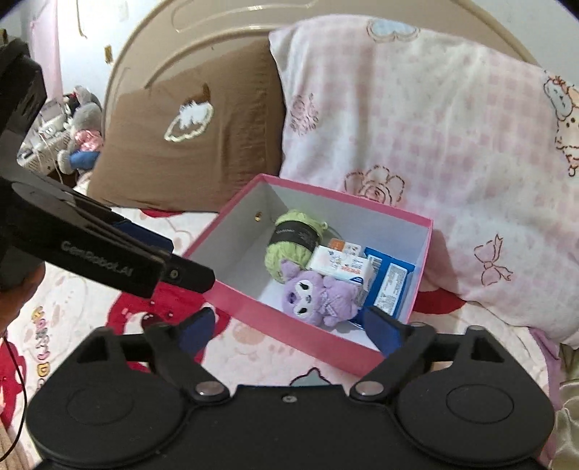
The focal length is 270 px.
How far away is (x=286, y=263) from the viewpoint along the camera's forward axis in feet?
1.190

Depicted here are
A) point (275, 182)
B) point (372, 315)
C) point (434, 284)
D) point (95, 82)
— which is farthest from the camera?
point (95, 82)

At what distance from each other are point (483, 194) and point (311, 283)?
0.273m

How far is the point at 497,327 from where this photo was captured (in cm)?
30.9

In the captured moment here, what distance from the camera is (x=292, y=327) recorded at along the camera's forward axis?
0.287 meters

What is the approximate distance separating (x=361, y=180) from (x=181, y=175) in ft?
1.205

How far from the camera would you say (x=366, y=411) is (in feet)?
0.165

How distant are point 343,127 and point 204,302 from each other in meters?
0.349

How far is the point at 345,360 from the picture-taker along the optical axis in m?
0.289

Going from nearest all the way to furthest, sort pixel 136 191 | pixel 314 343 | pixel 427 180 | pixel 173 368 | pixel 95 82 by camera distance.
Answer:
pixel 173 368, pixel 314 343, pixel 427 180, pixel 136 191, pixel 95 82

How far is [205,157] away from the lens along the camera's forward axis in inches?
19.40

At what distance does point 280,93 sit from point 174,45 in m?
0.382

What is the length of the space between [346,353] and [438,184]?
0.860 ft

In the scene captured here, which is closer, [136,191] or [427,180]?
[427,180]

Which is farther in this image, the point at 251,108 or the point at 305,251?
the point at 251,108

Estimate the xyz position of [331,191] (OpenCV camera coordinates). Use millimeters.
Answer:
(64, -88, 390)

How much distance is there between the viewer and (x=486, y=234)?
301 mm

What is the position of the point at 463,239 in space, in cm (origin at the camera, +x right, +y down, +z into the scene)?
(24.8, -1.6, 32.4)

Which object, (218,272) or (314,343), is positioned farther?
(218,272)

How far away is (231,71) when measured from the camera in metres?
0.433

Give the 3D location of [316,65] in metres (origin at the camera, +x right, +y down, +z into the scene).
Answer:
(0.044, -0.280, 0.338)

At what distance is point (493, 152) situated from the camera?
26.1cm

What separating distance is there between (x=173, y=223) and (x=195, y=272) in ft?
1.415
